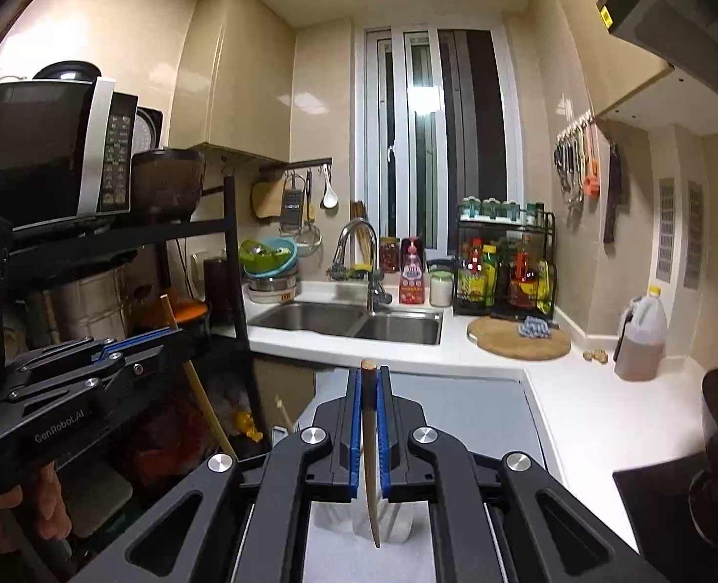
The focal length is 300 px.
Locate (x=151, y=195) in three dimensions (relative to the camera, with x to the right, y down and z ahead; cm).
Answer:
(-48.5, -22.8, 55.5)

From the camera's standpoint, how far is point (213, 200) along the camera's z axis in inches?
43.65

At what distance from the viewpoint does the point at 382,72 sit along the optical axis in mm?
1215

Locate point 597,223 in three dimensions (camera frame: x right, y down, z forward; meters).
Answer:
(0.670, -0.201, 0.638)

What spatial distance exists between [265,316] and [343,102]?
3.352 ft

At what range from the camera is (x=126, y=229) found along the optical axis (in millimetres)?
450

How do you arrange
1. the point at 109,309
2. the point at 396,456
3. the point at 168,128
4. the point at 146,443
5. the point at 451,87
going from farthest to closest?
the point at 451,87 → the point at 168,128 → the point at 146,443 → the point at 109,309 → the point at 396,456

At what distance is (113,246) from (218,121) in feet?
2.119

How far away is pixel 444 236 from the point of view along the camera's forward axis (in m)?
1.297

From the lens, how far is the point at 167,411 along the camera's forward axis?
2.155 ft

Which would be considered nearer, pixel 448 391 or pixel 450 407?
pixel 450 407

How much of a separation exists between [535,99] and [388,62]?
733 millimetres

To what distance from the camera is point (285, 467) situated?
6.3 cm

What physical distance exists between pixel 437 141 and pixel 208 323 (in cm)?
117.9

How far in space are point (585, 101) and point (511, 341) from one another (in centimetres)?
78.4

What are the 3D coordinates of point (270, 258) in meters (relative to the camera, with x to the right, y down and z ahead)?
(-0.360, -0.138, 1.194)

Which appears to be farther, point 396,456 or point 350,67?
point 350,67

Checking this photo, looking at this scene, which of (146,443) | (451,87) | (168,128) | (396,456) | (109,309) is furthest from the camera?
(451,87)

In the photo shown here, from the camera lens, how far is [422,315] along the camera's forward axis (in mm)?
1143

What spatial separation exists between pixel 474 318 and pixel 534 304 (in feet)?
0.806

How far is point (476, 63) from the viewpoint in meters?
1.041

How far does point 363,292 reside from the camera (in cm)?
135.1

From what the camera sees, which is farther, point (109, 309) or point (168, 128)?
point (168, 128)
